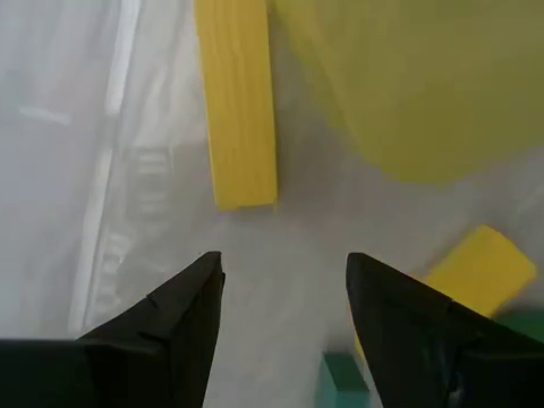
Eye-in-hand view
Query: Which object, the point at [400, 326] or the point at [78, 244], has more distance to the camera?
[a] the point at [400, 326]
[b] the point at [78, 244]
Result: [b]
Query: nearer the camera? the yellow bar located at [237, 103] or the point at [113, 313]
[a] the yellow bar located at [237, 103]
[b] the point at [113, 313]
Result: [a]
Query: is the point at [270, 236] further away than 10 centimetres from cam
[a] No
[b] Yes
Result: [b]
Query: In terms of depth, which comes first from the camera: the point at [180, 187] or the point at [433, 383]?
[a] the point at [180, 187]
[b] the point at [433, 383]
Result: [b]
